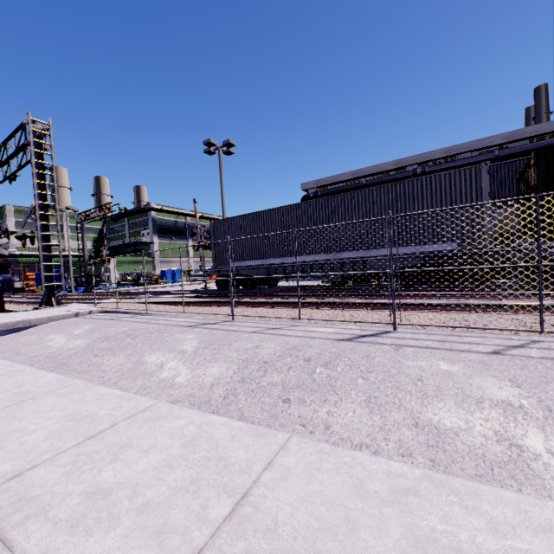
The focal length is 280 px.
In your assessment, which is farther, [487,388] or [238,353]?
[238,353]

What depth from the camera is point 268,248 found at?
1339cm

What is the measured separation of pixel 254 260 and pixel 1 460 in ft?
40.0

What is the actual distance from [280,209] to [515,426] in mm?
11614

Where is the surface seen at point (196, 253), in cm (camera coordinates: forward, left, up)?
(5994, 1733, 515)

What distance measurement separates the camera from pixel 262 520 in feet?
4.20

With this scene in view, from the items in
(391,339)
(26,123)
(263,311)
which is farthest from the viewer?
(26,123)

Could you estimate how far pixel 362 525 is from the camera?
1.22 metres

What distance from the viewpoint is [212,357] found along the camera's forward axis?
4.70 meters

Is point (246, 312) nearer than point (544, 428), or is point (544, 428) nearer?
point (544, 428)

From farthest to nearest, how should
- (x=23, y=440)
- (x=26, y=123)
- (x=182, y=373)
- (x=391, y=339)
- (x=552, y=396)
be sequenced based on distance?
(x=26, y=123), (x=391, y=339), (x=182, y=373), (x=552, y=396), (x=23, y=440)

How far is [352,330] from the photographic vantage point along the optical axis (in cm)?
560

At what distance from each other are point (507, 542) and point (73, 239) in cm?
6779

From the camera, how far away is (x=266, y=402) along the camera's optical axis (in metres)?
3.38

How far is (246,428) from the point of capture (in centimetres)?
205

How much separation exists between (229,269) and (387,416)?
553cm

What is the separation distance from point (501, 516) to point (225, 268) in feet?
46.3

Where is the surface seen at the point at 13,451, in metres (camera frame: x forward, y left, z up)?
(1.94, 1.84, -1.22)

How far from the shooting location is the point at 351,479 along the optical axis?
4.89 feet

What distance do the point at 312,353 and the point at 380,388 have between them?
4.09ft

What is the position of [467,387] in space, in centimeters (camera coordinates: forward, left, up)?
(291, -200, -116)

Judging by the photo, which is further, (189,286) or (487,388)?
(189,286)

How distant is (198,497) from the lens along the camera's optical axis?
1.44 metres
